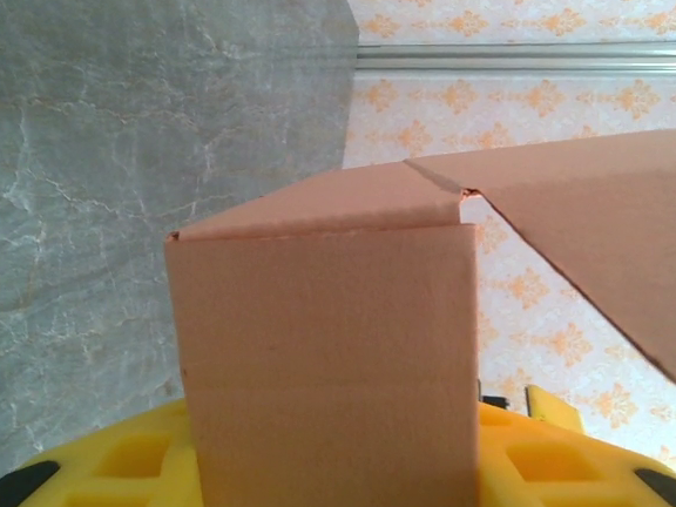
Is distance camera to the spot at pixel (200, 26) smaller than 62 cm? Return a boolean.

True

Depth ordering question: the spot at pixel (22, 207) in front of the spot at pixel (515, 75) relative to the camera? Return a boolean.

True

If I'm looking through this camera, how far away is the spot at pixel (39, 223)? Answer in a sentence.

The spot at pixel (39, 223) is at a depth of 21.4 cm.

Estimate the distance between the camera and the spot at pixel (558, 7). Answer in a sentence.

From the viewpoint of this photo, the spot at pixel (558, 7) is 57.4 cm away.

